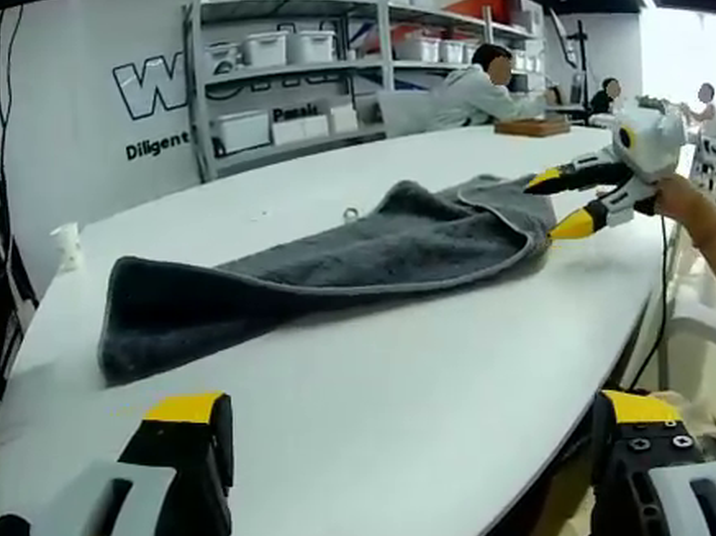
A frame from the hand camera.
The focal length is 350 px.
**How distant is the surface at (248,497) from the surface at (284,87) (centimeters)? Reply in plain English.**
Straight-line distance, the surface at (284,87) to the surface at (248,497): 301.3 centimeters.

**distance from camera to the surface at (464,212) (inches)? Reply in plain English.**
Along the camera's viewing axis, the surface at (464,212) is 18.0 inches out.

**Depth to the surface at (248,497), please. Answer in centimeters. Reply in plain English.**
The z-distance from the camera to the surface at (248,497) is 16.0 centimeters.

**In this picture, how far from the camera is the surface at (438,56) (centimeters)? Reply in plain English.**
The surface at (438,56) appears at a camera distance of 279.3 centimeters.

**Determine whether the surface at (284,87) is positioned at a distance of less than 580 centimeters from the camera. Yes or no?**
Yes.

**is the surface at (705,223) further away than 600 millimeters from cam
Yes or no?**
No.

